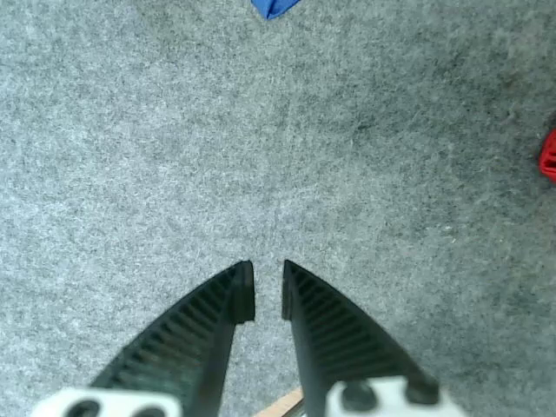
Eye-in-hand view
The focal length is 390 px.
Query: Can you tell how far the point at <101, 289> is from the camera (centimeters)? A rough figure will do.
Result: 20
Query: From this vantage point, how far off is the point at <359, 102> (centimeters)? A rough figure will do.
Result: 18
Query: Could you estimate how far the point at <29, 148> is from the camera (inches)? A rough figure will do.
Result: 7
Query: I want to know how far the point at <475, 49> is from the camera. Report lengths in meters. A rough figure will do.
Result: 0.17
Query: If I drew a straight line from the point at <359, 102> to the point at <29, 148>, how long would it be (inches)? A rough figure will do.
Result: 6
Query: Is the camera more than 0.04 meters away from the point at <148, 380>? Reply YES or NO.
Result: YES
